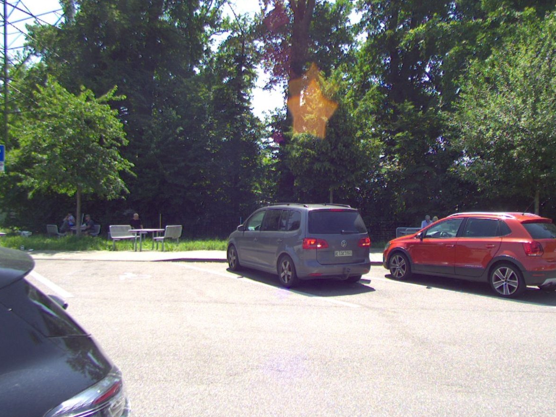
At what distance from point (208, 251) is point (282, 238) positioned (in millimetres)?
6092

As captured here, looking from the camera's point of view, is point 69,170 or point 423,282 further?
point 69,170

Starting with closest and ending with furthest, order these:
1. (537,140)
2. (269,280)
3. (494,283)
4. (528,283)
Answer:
1. (528,283)
2. (494,283)
3. (269,280)
4. (537,140)

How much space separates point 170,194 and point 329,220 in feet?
60.7

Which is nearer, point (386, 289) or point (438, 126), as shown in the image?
point (386, 289)

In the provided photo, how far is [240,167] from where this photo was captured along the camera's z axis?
2764 cm

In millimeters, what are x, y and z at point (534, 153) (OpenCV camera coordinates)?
(9079, -1886, 16608)

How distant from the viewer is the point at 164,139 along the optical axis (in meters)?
27.4

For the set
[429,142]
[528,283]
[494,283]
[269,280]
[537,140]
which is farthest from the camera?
[429,142]

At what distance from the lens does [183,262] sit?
1296cm

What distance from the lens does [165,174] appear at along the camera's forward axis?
25491 mm

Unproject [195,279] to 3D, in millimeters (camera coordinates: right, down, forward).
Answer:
(-1768, 1447, 9959)

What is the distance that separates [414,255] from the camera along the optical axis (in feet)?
32.8

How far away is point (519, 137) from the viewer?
16.5m

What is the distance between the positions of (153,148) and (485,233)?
20210 mm

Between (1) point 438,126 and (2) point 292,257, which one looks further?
(1) point 438,126

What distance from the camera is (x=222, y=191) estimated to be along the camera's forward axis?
2845 cm

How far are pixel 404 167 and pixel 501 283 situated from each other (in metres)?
18.4

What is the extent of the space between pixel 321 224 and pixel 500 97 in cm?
1166

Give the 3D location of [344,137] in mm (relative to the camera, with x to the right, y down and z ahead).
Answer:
(2512, -2591, 17800)

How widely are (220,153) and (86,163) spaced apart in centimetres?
1152

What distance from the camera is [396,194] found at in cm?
2578

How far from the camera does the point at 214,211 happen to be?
2786cm
